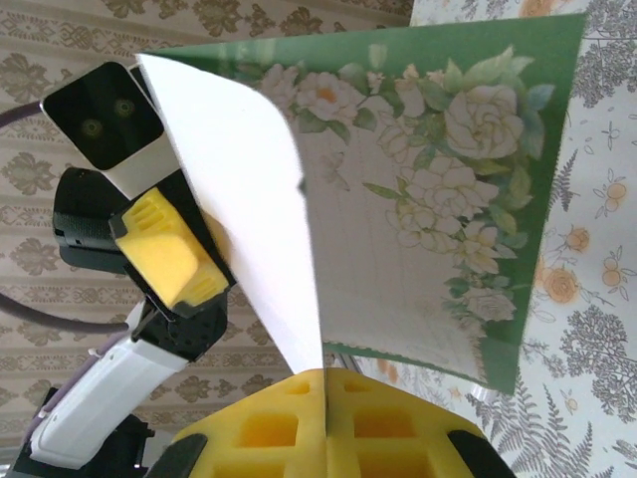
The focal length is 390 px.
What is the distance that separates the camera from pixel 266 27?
62.3 cm

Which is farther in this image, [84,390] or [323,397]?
[84,390]

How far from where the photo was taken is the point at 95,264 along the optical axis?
0.930ft

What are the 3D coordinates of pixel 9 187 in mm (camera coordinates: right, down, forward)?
(-495, -81, 609)

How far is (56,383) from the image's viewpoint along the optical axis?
73.6 cm

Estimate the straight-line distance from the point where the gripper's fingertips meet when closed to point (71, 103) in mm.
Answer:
181

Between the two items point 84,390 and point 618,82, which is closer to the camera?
point 618,82

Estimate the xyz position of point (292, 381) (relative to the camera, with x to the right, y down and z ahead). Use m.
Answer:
(-0.006, 0.030, 0.083)

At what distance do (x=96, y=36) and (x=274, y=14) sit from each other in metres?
0.271

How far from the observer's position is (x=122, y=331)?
334 millimetres

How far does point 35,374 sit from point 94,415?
50.6cm

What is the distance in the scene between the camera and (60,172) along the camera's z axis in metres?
0.620

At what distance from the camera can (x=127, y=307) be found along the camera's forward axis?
719mm

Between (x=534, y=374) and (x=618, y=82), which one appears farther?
(x=534, y=374)

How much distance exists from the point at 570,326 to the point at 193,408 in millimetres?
757

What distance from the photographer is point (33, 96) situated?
1.895 feet

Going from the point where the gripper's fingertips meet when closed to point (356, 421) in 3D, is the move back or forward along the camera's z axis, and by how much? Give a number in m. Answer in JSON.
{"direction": "back", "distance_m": 0.022}

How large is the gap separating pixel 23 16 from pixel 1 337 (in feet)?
1.736

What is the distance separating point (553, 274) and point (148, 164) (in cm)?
31.3

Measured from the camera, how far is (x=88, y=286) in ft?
2.264

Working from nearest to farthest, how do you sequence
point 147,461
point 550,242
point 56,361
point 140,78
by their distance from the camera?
point 140,78
point 550,242
point 147,461
point 56,361

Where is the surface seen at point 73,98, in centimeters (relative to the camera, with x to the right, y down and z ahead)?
(-11.8, -6.7, 18.3)

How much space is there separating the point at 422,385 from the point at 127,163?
0.441m

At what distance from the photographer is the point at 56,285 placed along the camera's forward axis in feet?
2.219

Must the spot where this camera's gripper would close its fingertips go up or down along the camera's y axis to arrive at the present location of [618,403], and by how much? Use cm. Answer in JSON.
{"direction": "down", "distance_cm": 7.7}

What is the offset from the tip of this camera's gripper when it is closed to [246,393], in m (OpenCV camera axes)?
(-0.164, 0.302, 0.749)

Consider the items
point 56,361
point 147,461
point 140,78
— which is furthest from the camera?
point 56,361
